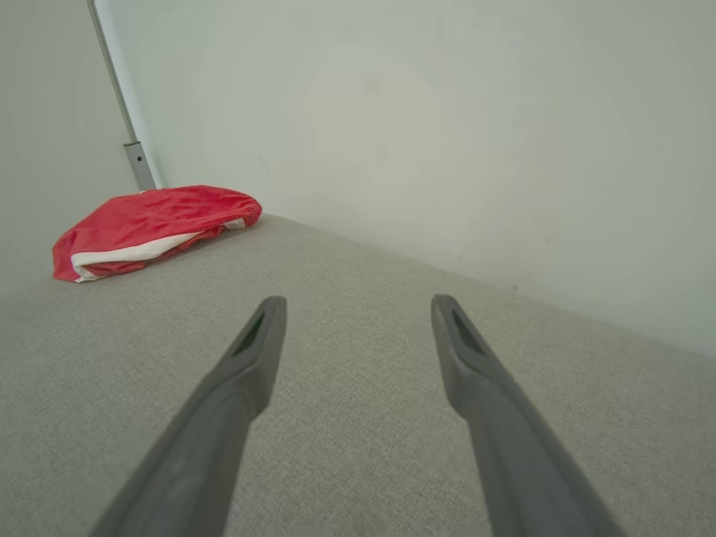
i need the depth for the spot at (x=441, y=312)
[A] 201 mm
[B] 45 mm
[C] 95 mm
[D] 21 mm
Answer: C
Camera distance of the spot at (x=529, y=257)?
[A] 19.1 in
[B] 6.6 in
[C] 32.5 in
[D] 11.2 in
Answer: A
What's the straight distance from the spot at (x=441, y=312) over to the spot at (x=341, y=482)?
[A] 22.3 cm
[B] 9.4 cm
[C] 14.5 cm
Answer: C
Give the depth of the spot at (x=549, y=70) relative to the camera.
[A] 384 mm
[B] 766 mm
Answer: A
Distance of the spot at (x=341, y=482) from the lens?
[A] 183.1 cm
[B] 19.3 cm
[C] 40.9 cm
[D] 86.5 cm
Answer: B
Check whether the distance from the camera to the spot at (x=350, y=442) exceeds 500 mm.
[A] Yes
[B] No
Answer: B
